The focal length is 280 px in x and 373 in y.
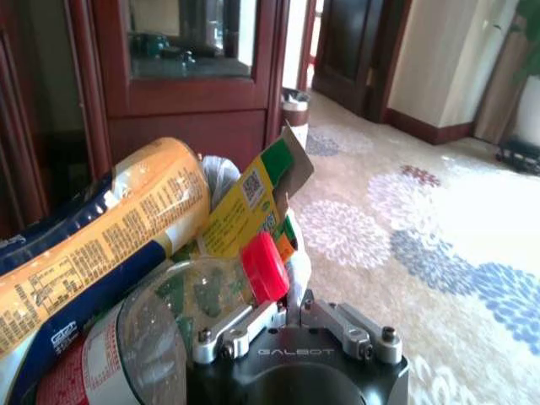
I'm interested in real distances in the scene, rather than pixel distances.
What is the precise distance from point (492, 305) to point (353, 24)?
1.956 m

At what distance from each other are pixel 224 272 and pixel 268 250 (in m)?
0.031

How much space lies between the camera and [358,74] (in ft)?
7.328

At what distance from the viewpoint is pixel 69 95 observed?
62.5 cm

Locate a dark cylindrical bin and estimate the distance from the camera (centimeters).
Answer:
(295, 106), 111.1 centimeters

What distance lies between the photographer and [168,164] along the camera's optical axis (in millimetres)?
210

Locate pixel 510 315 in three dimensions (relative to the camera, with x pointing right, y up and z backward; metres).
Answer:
(0.698, -0.237, -0.801)

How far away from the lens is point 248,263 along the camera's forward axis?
0.537 feet

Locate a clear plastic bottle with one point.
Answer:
(195, 311)

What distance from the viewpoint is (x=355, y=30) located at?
2.227 meters

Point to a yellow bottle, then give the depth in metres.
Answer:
(110,228), 0.176 metres

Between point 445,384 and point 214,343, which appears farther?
point 445,384

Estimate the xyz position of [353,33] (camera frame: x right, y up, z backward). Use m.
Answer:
(0.662, 1.073, -2.255)

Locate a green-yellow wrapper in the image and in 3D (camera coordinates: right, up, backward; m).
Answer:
[254,203], at (-0.014, 0.002, -0.218)

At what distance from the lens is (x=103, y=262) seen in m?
0.170

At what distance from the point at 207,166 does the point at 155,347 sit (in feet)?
0.424

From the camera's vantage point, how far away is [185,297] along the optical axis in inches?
6.59

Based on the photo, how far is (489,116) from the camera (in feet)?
7.152

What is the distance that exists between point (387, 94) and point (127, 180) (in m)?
2.266

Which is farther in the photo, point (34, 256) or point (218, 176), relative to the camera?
point (218, 176)

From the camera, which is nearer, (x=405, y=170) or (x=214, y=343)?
(x=214, y=343)
